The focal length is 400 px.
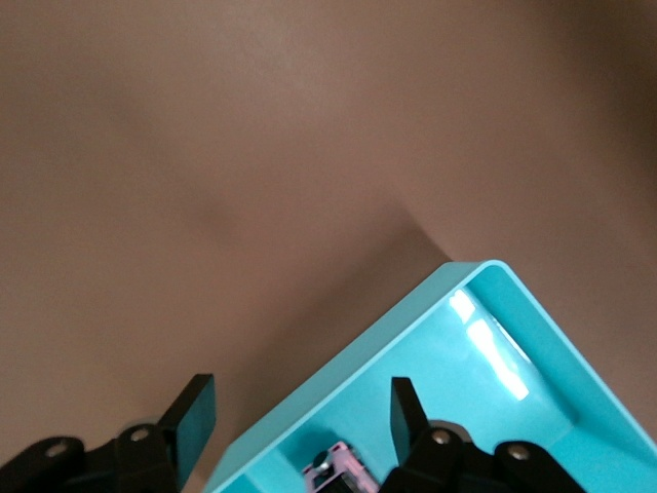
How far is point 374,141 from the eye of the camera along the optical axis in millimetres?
385

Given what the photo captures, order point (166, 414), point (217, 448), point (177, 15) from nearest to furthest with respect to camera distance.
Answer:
point (166, 414) < point (177, 15) < point (217, 448)

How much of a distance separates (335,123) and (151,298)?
0.247m

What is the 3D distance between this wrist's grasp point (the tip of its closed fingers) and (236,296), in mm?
241

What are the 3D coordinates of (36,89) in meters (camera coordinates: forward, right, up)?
(0.369, -0.276, 0.149)

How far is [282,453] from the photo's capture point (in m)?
0.406

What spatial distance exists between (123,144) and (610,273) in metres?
0.501

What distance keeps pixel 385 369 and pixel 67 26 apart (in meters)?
0.448

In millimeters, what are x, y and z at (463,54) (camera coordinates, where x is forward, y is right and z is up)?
(382, 128, 187)

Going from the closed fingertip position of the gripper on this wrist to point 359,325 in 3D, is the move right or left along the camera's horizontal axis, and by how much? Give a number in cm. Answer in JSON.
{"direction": "right", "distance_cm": 4.0}

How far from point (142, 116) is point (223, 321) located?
0.694 ft

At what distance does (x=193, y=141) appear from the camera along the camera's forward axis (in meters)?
0.378

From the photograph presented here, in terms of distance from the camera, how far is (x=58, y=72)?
0.369 m

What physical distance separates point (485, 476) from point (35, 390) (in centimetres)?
44.8

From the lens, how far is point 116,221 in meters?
0.381

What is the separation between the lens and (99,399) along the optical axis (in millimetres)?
393

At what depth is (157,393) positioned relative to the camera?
0.394 meters

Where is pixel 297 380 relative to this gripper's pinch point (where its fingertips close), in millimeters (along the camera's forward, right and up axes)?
(236, -23, -74)

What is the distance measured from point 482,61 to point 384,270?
0.225 m

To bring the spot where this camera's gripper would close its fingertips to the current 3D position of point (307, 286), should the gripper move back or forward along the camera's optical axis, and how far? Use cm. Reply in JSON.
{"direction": "forward", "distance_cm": 22.9}

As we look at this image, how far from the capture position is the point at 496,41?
15.05 inches

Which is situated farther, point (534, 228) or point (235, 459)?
point (534, 228)

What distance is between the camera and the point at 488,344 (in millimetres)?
403

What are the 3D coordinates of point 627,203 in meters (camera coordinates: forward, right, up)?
(0.399, 0.301, 0.045)

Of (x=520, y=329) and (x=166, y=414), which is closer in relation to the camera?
(x=166, y=414)

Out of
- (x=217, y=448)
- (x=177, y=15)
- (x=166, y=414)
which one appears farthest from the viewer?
(x=217, y=448)
